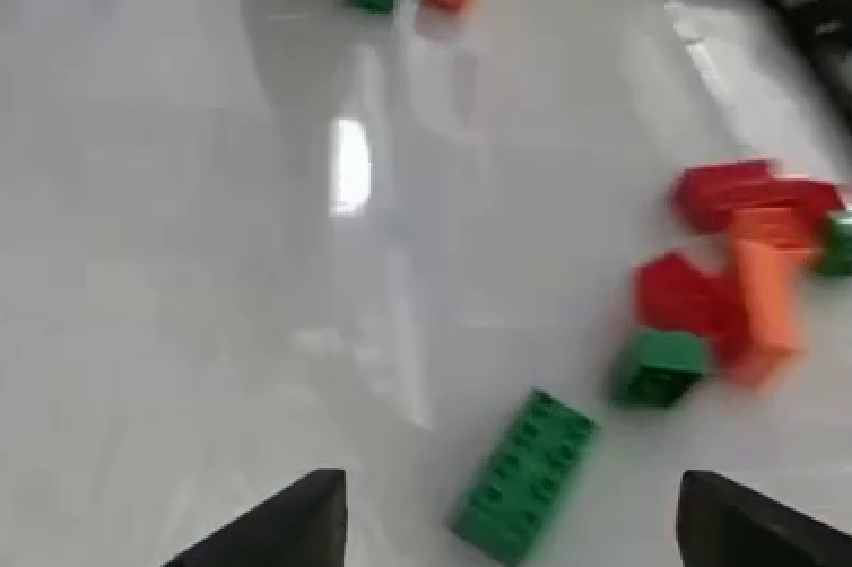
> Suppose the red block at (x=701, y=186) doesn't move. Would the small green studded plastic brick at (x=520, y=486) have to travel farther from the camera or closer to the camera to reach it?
Farther.
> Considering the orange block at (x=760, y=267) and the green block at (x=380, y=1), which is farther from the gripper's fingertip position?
The green block.
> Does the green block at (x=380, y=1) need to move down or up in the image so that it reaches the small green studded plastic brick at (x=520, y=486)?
Down.
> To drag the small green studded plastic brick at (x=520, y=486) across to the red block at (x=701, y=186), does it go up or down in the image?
Up.
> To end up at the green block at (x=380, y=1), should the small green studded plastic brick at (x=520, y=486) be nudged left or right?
Left.
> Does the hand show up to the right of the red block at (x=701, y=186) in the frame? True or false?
False.
